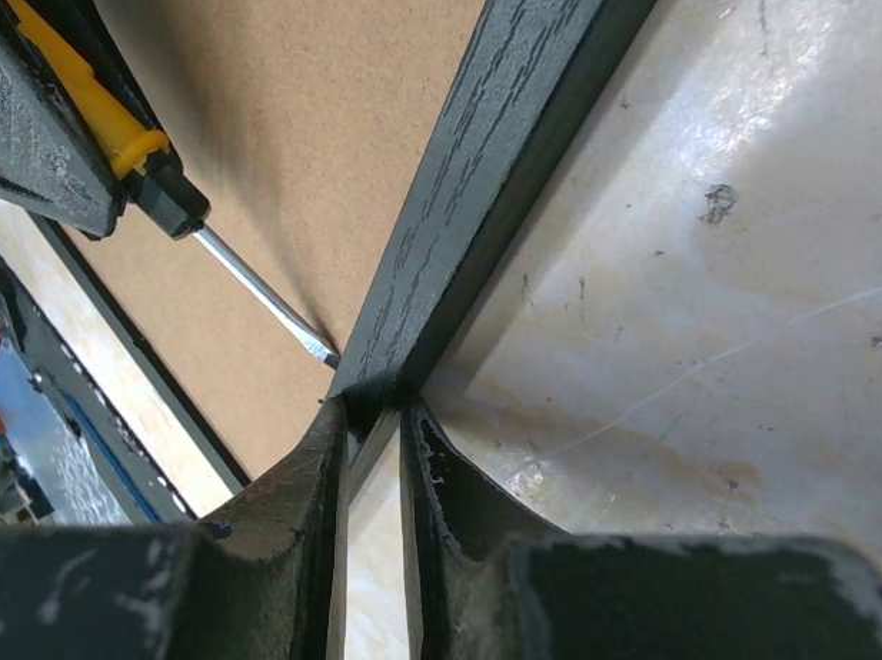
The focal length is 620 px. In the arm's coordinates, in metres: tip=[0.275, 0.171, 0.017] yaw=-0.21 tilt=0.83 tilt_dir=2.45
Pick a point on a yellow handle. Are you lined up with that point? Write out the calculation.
Yellow handle: pixel (129, 142)
Where the gripper would land, going straight down: (396, 396)
Error right in the picture ≈ -0.049 m
Error up in the picture ≈ 0.059 m
Picture right, in the arm's axes = (cos(yaw), sin(yaw)) = (cos(-0.21), sin(-0.21)) = (0.978, -0.208)
Picture up, in the arm's axes = (-sin(yaw), cos(yaw)) = (0.208, 0.978)
Move = error right × picture right + error up × picture up = -0.049 × (0.978, -0.208) + 0.059 × (0.208, 0.978) = (-0.036, 0.068) m
Target = tip + move = (0.275, 0.171) + (-0.036, 0.068) = (0.239, 0.239) m
Distance to move = √((-0.036)² + 0.068²) = 0.077 m
Lined up (within 0.02 m)? 0.077 ≥ 0.02, so no
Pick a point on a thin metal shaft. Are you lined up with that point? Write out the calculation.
Thin metal shaft: pixel (296, 325)
Where the gripper would land, going straight down: (396, 396)
Error right in the picture ≈ -0.028 m
Error up in the picture ≈ 0.011 m
Picture right, in the arm's axes = (cos(yaw), sin(yaw)) = (cos(-0.21), sin(-0.21)) = (0.978, -0.208)
Picture up, in the arm's axes = (-sin(yaw), cos(yaw)) = (0.208, 0.978)
Move = error right × picture right + error up × picture up = -0.028 × (0.978, -0.208) + 0.011 × (0.208, 0.978) = (-0.025, 0.017) m
Target = tip + move = (0.275, 0.171) + (-0.025, 0.017) = (0.250, 0.188) m
Distance to move = √((-0.025)² + 0.017²) = 0.030 m
Lined up (within 0.02 m)? 0.030 ≥ 0.02, so no
